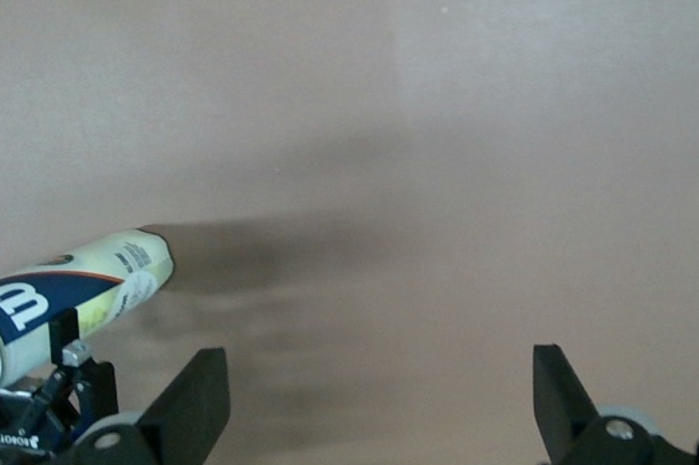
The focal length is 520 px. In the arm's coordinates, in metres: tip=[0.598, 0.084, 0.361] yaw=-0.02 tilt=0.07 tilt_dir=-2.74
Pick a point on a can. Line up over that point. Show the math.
Can: pixel (83, 291)
Where the gripper would land: (423, 172)
Offset right in the picture ≈ -0.275 m
Offset up in the picture ≈ -0.079 m
Picture right, in the arm's axes = (cos(yaw), sin(yaw)) = (cos(-0.02), sin(-0.02)) = (1.000, -0.020)
Picture up, in the arm's axes = (-sin(yaw), cos(yaw)) = (0.020, 1.000)
Move = offset right × picture right + offset up × picture up = -0.275 × (1.000, -0.020) + (-0.079) × (0.020, 1.000) = (-0.277, -0.073) m
New position = tip + move = (0.598, 0.084) + (-0.277, -0.073) = (0.321, 0.011) m
Length of the move = √((-0.277)² + (-0.073)²) = 0.286 m
Lined up already (within 0.02 m)? 0.286 ≥ 0.02, so no
